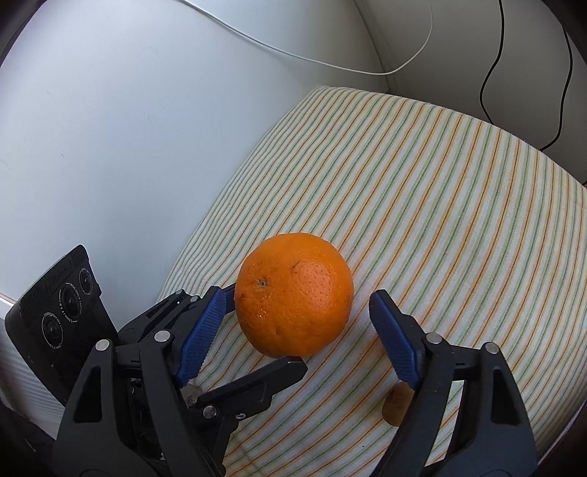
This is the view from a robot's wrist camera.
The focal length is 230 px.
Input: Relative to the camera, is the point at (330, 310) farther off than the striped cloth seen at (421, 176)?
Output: No.
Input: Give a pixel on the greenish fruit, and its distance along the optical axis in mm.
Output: I don't see any greenish fruit in this image.
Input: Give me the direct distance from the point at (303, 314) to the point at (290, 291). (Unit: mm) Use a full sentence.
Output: The actual distance between the point at (303, 314) and the point at (290, 291) is close to 12mm.
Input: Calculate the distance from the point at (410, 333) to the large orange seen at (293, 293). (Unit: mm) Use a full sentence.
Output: The real-world distance between the point at (410, 333) and the large orange seen at (293, 293) is approximately 52mm.
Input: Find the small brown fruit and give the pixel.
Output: (395, 406)
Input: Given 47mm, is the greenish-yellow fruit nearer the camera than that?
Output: I don't see a greenish-yellow fruit.
